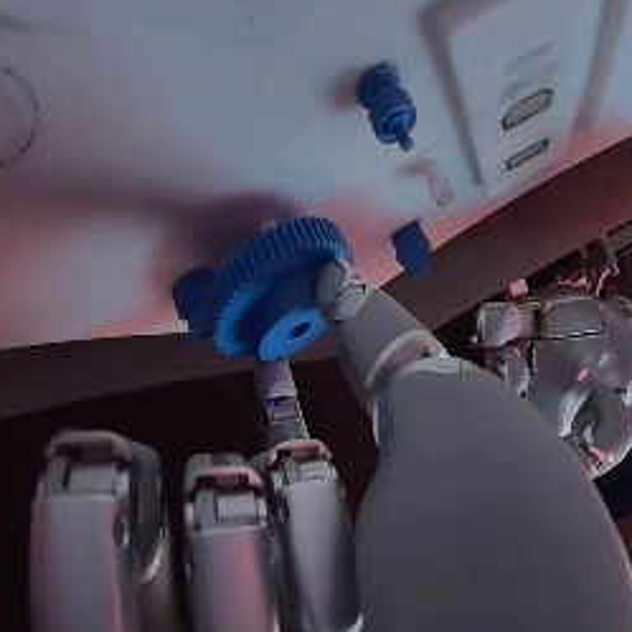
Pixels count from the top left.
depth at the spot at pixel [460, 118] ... 12 cm.
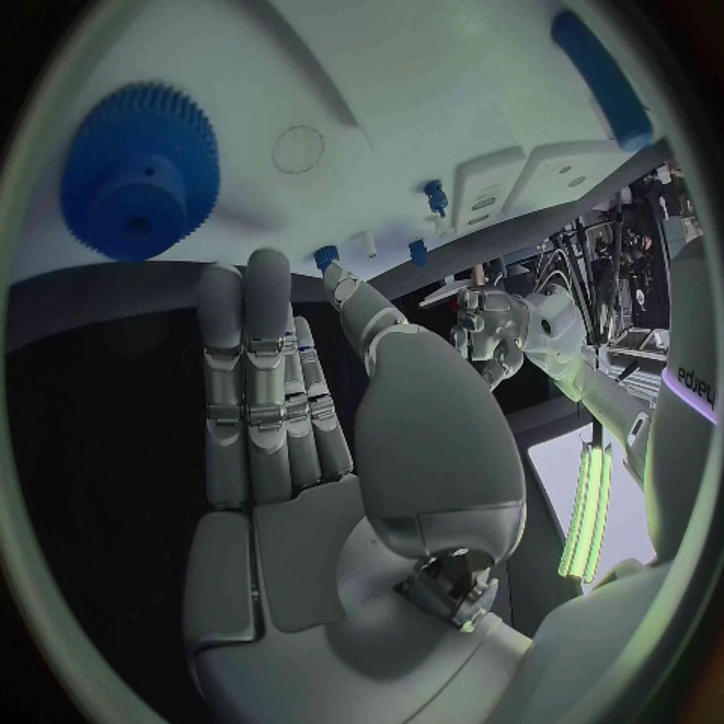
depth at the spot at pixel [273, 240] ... 12 cm.
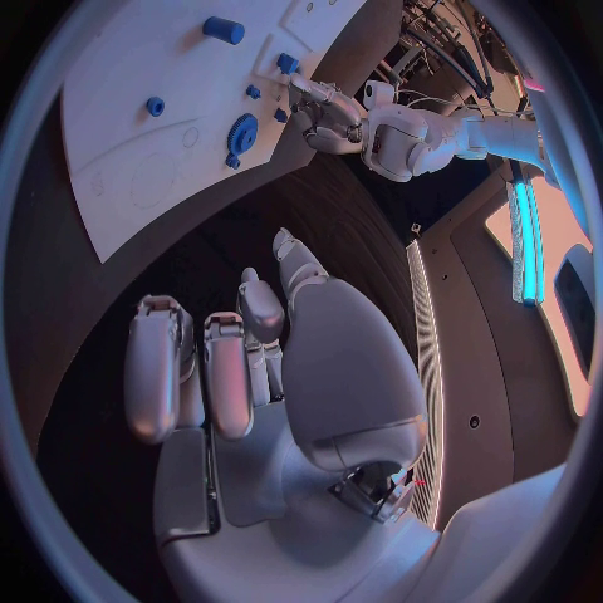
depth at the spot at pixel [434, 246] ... 210 cm.
